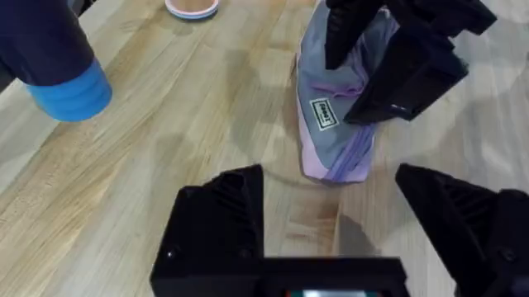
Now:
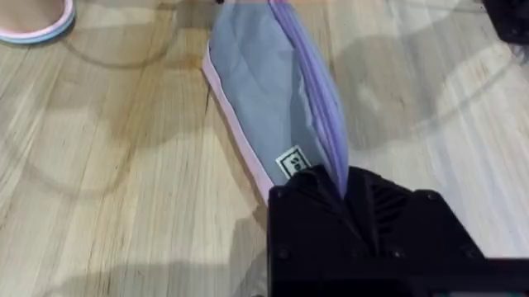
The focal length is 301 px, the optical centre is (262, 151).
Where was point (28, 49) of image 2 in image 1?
[187, 23]
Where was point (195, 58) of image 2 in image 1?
[290, 44]
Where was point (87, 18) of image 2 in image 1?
[224, 11]
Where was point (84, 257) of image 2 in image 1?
[198, 139]
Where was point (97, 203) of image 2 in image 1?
[211, 113]
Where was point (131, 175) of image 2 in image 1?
[234, 103]
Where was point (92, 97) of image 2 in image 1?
[219, 55]
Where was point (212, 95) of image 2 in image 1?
[296, 68]
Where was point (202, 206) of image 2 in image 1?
[276, 131]
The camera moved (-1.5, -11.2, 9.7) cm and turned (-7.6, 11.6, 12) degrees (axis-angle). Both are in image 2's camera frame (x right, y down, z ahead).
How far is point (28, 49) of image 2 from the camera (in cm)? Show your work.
Match in image 1: (187, 23)
Lens distortion: small
With the camera's turn undone = (187, 23) rotated by (7.6, -11.6, -12) degrees = (75, -12)
Shift in y = -12 - 49 = -61 px
Pixels from centre = -12 - 151 = -163 px
Depth = (focal length * move down - pixels from centre * move ahead) / shift = (301 * (-11.2) - (-163) * 9.7) / (-61) = (-3371.2 - (-1581.1)) / (-61) = -1790.1 / (-61) = 29.3 cm
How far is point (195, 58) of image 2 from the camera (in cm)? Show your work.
Match in image 1: (290, 44)
Lens distortion: small
With the camera's turn undone = (290, 44) rotated by (7.6, -11.6, -12) degrees = (200, -2)
Shift in y = -2 - 58 = -60 px
Pixels from centre = -2 - 151 = -153 px
Depth = (focal length * move down - pixels from centre * move ahead) / shift = (301 * (-11.2) - (-153) * 9.7) / (-60) = (-3371.2 - (-1484.1)) / (-60) = -1887.1 / (-60) = 31.5 cm
